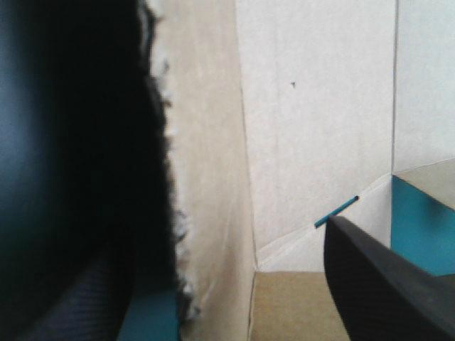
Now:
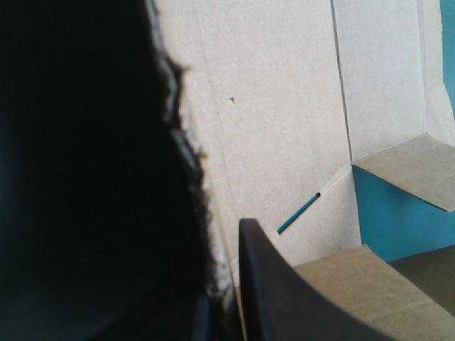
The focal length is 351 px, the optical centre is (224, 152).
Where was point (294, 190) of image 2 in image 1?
[336, 187]
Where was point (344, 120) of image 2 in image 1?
[391, 127]
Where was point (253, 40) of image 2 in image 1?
[321, 30]
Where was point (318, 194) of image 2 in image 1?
[357, 197]
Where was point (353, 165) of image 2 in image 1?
[393, 176]
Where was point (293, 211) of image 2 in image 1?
[332, 208]
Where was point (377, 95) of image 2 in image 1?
[428, 108]
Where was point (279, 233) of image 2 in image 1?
[316, 227]
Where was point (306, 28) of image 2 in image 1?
[371, 28]
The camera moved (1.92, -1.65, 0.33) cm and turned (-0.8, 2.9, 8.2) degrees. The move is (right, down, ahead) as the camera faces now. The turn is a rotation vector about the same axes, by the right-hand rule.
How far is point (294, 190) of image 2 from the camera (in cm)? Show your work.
Same point in image 1: (336, 187)
Lens distortion: small
With the camera's turn undone = (336, 187) rotated by (0.8, -2.9, -8.2) degrees = (320, 167)
Parallax in x = 320 - 294 = 26 px
Pixels from centre = 320 - 224 = 96 px
Depth = (focal length * move right - pixels from centre * move ahead) / parallax = (351 * 1.92 - 96 * 0.33) / 26 = (673.92 - 31.68) / 26 = 642.24 / 26 = 24.7 cm
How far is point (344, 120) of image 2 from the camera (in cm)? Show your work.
Same point in image 1: (391, 127)
Lens distortion: small
With the camera's turn undone = (391, 127) rotated by (0.8, -2.9, -8.2) degrees = (365, 101)
Parallax in x = 365 - 344 = 21 px
Pixels from centre = 365 - 224 = 141 px
Depth = (focal length * move right - pixels from centre * move ahead) / parallax = (351 * 1.92 - 141 * 0.33) / 21 = (673.92 - 46.53) / 21 = 627.39 / 21 = 29.9 cm
